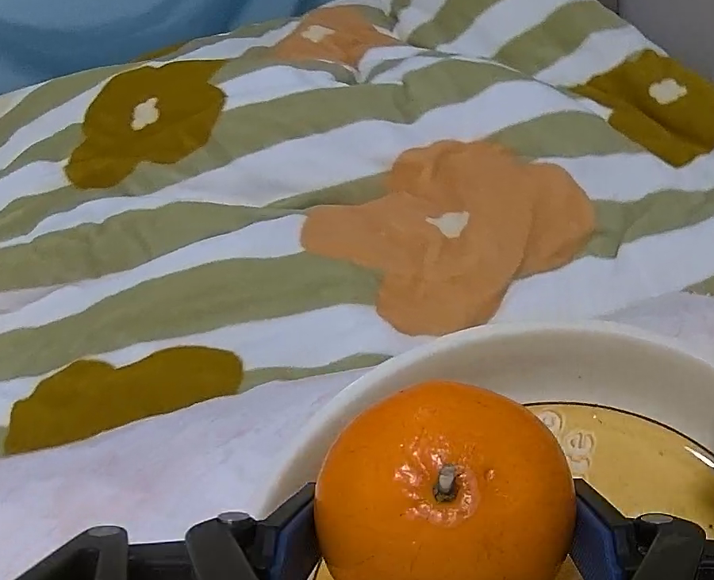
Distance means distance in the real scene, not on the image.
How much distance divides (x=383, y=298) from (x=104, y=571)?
0.441 meters

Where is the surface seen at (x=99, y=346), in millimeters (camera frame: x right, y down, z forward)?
(-254, 48, 542)

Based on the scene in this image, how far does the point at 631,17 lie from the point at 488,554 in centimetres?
134.2

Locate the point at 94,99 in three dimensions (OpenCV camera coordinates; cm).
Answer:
(-41.2, -30.0, 82.5)

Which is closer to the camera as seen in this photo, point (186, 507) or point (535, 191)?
point (186, 507)

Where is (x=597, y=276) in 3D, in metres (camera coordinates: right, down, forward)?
(0.216, -0.015, 0.506)

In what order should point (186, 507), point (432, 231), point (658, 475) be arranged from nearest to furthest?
1. point (658, 475)
2. point (186, 507)
3. point (432, 231)

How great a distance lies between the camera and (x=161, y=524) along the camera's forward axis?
0.202 meters

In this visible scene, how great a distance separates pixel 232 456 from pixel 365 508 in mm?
120

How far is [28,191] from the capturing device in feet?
2.454

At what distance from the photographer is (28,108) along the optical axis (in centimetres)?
87.3

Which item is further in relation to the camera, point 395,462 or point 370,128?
point 370,128

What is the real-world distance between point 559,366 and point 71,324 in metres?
0.527

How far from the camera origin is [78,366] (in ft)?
1.740

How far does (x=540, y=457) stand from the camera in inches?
4.59

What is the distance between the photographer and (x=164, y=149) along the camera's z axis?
2.334ft

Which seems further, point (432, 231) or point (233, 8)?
point (233, 8)

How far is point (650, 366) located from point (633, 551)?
10.8 centimetres

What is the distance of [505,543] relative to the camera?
0.107 metres

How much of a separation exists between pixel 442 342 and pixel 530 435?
0.080 m

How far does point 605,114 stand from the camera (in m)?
0.663

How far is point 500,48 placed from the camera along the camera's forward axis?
834 mm

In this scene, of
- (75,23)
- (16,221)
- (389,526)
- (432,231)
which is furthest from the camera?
(75,23)
